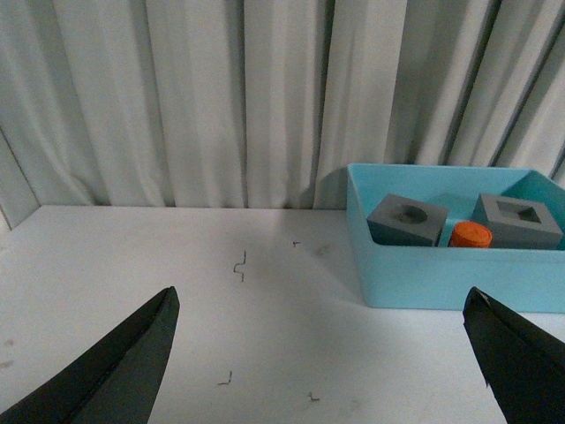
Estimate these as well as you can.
Input: How far into the scene is the spot at x=133, y=27, counting from the camera, in cm?
Output: That's 48.3 centimeters.
Input: What's the distance between the spot at x=133, y=27 and the spot at x=294, y=334, in cm?
Output: Around 46.1 centimeters.
Input: What distance is the spot at x=199, y=279 from the camera at, in cm?
Output: 49.3 centimeters or so.
Input: How far is it from the spot at x=199, y=279 over to the spot at x=322, y=402, in cm?
Output: Somewhere around 23.5 centimeters.
Input: Pick the farther one: the spot at x=294, y=334 or the spot at x=322, y=402.
Output: It would be the spot at x=294, y=334.
Input: Guess how far the spot at x=173, y=146 is from the lens. (in cm)
Output: The depth is 57.6 centimeters.
Input: The spot at x=71, y=339 or the spot at x=333, y=132: which one is farther away from the camera?
Output: The spot at x=333, y=132, it's more distant.
Input: Tell me how far it is between the spot at x=333, y=132 and the spot at x=173, y=146. (in cm)
Output: Around 26.0 centimeters.
